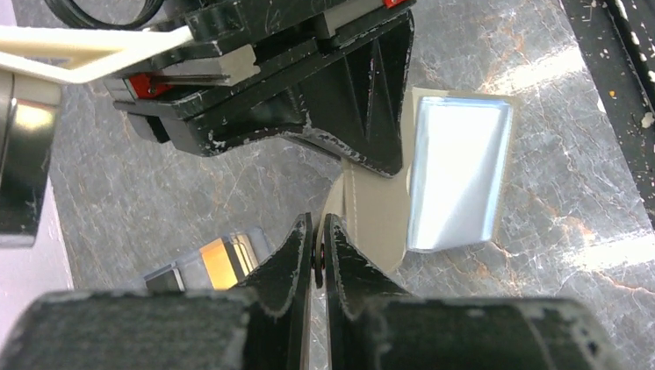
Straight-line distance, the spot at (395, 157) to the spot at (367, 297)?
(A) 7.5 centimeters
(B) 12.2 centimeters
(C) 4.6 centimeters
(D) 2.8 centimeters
(B)
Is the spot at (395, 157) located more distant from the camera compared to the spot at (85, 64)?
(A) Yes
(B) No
(A)
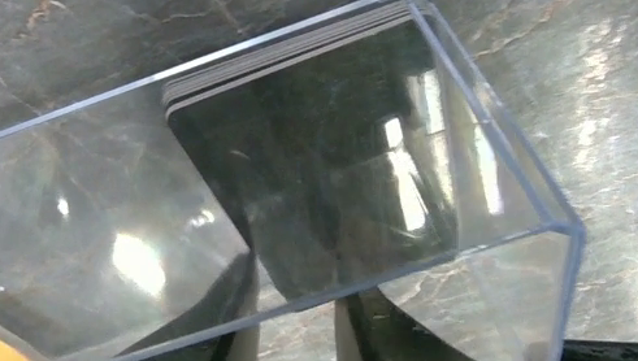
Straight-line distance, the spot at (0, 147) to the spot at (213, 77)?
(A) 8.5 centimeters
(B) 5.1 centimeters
(B)
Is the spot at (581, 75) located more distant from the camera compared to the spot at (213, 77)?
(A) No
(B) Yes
(B)
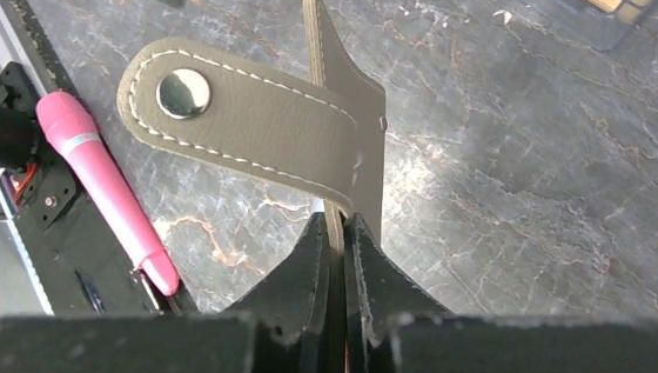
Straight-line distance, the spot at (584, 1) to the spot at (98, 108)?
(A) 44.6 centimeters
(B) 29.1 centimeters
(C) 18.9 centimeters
(A)
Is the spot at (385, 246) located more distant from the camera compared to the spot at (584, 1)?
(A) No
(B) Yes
(B)
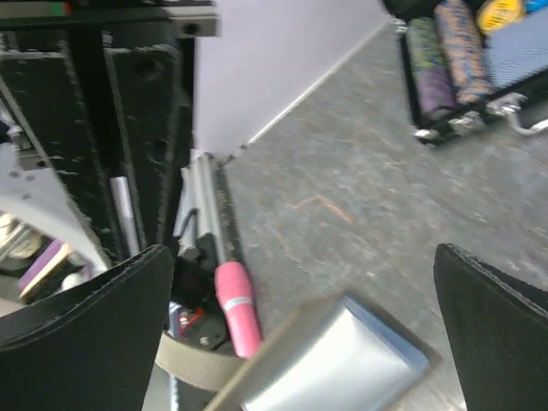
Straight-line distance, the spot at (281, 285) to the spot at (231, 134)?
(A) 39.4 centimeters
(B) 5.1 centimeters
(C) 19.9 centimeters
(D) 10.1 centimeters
(A)
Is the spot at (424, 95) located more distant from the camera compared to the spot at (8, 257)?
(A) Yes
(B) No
(B)
